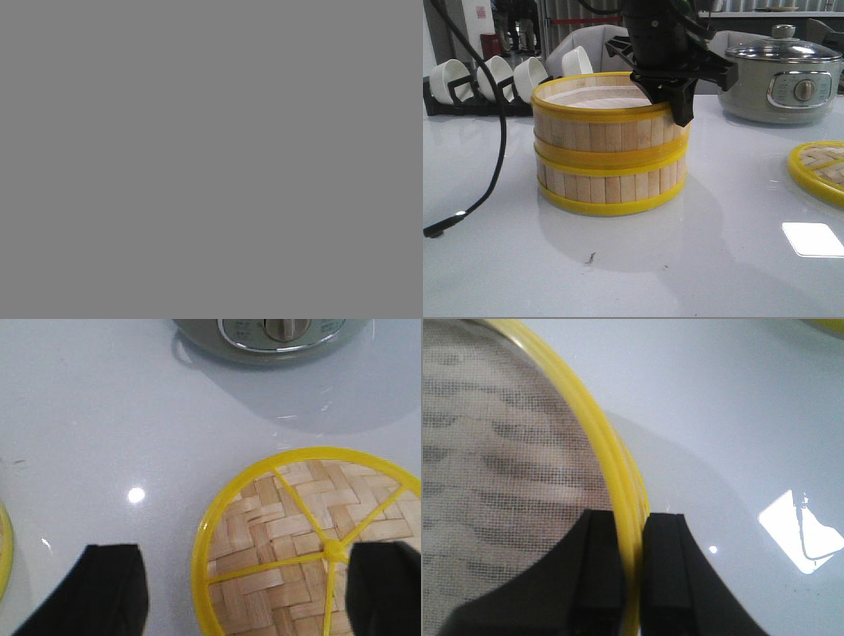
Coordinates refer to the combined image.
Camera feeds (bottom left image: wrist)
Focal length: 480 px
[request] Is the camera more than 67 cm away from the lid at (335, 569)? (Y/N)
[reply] N
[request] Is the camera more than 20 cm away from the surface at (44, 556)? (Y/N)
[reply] Y
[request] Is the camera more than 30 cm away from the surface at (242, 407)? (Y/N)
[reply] Y
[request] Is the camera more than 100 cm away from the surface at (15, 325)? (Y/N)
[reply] N
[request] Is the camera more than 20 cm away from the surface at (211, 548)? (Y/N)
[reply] Y
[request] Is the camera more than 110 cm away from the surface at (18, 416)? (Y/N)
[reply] N
